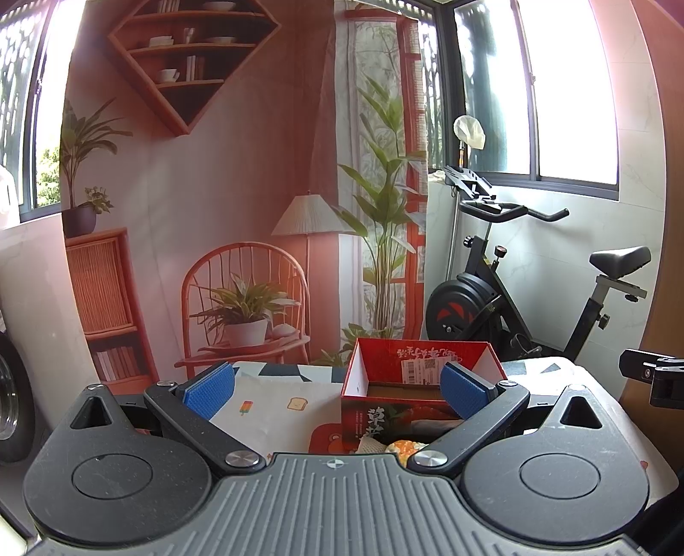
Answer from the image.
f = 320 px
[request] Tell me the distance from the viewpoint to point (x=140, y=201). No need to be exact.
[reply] Approx. 74 cm.
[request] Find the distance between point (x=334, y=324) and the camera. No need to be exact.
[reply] Approx. 113 cm.
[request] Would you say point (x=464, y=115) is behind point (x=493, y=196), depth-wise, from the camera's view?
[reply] Yes.
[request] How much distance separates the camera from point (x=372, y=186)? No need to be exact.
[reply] Approx. 105 cm.
